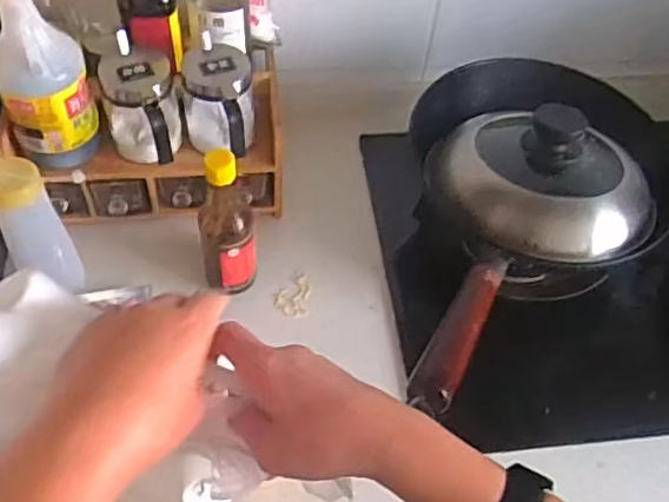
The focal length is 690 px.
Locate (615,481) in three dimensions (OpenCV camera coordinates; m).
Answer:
(0.281, 0.230, 0.692)

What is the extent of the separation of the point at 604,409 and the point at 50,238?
0.66 meters

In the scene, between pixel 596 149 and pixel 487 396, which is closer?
pixel 596 149

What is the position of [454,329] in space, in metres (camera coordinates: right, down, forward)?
(0.092, 0.060, 0.534)

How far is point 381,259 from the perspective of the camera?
82.8 cm

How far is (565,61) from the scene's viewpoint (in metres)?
1.31

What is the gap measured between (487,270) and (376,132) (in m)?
0.37

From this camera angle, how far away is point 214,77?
72.0 centimetres

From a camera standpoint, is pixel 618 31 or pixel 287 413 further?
pixel 618 31

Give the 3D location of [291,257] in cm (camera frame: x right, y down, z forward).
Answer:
(-5.2, 0.8, 83.3)

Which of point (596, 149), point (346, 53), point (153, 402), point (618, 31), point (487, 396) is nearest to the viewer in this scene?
point (153, 402)

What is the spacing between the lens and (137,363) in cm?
34.2

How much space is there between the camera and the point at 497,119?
742mm

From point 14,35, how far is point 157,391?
448 mm

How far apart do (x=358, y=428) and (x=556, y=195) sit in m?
0.41

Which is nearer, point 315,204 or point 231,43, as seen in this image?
point 231,43

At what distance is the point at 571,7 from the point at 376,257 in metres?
0.73

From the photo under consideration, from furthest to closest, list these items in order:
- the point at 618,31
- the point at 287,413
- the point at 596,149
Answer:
the point at 618,31, the point at 596,149, the point at 287,413

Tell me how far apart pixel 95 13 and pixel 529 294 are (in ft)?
1.94

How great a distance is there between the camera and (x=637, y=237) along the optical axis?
70.7cm

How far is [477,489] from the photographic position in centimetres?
35.8

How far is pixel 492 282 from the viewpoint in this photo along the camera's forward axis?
58.8cm

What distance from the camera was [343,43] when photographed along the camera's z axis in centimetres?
85.0
